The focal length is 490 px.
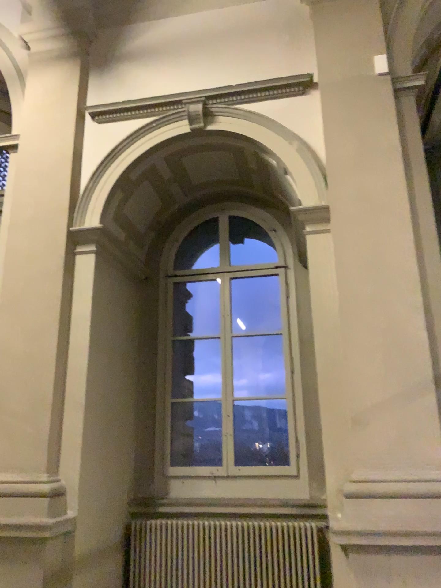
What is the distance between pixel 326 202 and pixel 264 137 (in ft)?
2.65

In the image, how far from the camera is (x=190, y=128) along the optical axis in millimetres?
4180

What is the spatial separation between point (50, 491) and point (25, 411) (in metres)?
0.63

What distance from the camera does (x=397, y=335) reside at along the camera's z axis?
322 cm

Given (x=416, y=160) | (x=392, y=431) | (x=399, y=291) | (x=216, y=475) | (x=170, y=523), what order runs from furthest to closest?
(x=216, y=475) → (x=170, y=523) → (x=416, y=160) → (x=399, y=291) → (x=392, y=431)

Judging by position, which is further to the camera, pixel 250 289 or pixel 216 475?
pixel 250 289

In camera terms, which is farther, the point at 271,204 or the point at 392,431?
the point at 271,204

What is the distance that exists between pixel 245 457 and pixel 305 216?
7.27ft

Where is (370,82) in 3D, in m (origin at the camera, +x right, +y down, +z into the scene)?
(1.18, -1.60, 3.84)

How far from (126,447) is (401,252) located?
2842mm

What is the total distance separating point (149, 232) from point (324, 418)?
2.59 metres

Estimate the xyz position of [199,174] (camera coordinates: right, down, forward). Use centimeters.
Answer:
(-19, -110, 478)

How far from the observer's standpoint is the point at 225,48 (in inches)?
174

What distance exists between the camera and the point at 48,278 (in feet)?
12.9

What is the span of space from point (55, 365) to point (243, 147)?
2.36 meters

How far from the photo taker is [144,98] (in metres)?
4.42

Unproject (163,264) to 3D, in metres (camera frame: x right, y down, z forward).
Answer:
(-0.57, -0.24, 4.97)

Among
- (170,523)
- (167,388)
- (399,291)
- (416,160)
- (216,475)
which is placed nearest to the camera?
(399,291)

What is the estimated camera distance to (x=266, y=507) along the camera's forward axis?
4.13 m

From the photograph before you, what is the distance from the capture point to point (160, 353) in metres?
4.80

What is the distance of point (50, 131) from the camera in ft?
14.4

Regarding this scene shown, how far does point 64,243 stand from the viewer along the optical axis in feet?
13.1

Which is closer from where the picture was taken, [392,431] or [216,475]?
[392,431]
